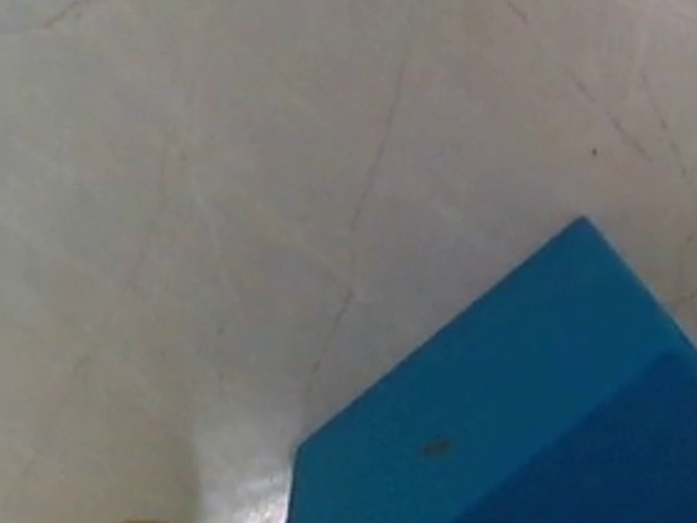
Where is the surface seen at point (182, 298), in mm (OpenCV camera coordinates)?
(-16, 3, 98)

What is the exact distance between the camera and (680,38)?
3.52 inches

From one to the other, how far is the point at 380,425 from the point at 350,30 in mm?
36

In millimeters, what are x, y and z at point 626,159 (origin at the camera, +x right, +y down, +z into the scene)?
(27, -10, 93)

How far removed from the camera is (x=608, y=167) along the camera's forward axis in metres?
0.093

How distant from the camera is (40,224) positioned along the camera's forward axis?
96 mm

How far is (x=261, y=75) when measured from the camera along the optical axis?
9.2 cm

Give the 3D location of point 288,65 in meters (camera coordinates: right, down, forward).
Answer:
(-0.005, -0.018, 0.091)

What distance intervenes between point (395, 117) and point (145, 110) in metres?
0.023

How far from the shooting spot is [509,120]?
0.092 meters

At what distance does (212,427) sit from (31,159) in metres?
0.031

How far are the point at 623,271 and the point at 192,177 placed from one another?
41 mm

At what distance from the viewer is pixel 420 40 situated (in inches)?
3.55

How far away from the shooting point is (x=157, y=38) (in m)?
0.091

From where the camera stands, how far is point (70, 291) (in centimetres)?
9.8

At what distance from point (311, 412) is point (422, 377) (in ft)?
0.049

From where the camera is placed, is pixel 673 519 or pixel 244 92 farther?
pixel 244 92

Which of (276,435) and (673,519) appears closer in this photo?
(673,519)

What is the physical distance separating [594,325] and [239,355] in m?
0.039

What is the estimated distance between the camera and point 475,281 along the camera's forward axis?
97 mm

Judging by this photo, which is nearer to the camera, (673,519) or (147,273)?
(673,519)
